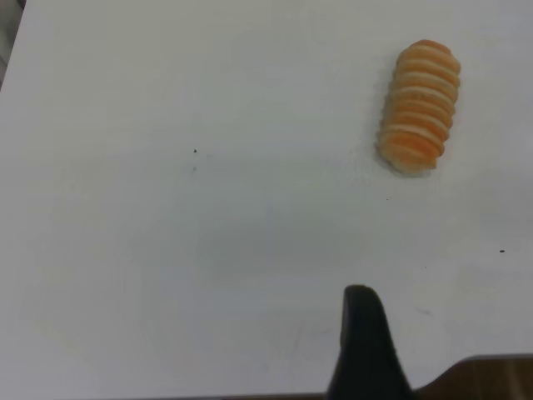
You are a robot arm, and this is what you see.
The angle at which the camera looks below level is 63 deg.
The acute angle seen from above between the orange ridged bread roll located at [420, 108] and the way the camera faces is 22 deg.
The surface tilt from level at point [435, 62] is 12 deg.
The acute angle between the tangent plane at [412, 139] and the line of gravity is 71 deg.
